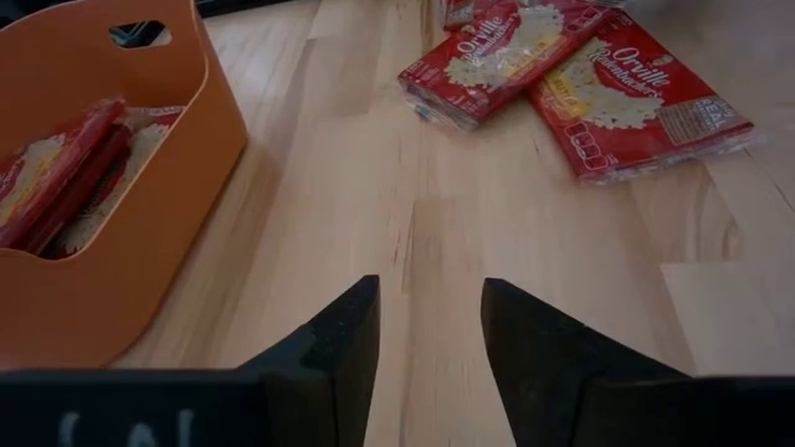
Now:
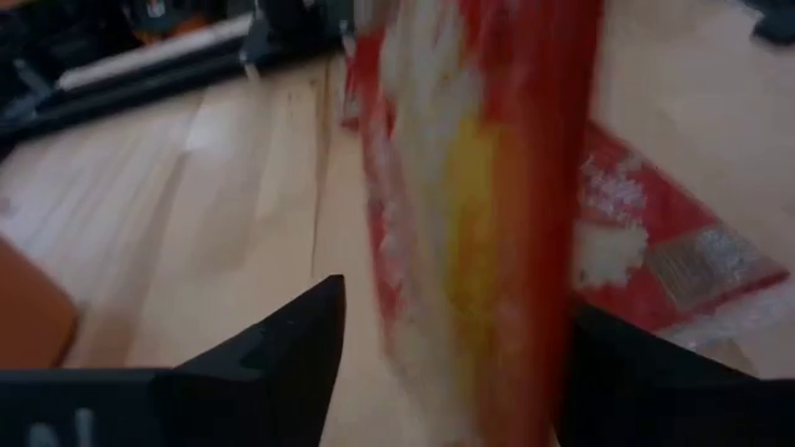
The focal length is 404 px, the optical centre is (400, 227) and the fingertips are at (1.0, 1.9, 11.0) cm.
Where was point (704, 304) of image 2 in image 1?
[690, 142]
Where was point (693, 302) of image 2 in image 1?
[684, 140]
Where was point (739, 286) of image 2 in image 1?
[717, 132]
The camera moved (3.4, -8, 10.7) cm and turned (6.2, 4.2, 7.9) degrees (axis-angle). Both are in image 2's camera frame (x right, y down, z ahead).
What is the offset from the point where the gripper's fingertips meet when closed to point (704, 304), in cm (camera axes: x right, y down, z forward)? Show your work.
In image 1: (690, 142)
Lens distortion: small
Without the rotation = (690, 142) rotated by (-6.2, -4.2, -7.9) degrees = (632, 155)
Shift in y = 155 - 304 = -149 px
Pixels from centre = 155 - 227 = -72 px
Depth = (focal length * move down - pixels from centre * move ahead) / shift = (404 * (-8) - (-72) * 10.7) / (-149) = (-3232 - (-770.4)) / (-149) = -2461.6 / (-149) = 16.5 cm
Right of the camera: about 12.6 cm
Down from the camera: about 3.2 cm
From the fingertips = (right, down, depth) - fingertips = (12.6, 3.2, 16.5) - (1.0, 1.9, 11.0) = (11.6, 1.3, 5.5) cm
Is that point where the fingertips would close? no
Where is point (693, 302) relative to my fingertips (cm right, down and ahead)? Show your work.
In image 1: (684, 140)
Lens distortion: small
Without the rotation = (684, 140) rotated by (-6.2, -4.2, -7.9) degrees = (626, 154)
Shift in y = 154 - 302 = -148 px
Pixels from centre = 154 - 227 = -73 px
Depth = (focal length * move down - pixels from centre * move ahead) / shift = (404 * (-8) - (-73) * 10.7) / (-148) = (-3232 - (-781.1)) / (-148) = -2450.9 / (-148) = 16.6 cm
Right of the camera: about 12.2 cm
Down from the camera: about 3.1 cm
From the fingertips = (right, down, depth) - fingertips = (12.2, 3.1, 16.6) - (1.0, 1.9, 11.0) = (11.2, 1.2, 5.6) cm
Is that point where the fingertips would close? no
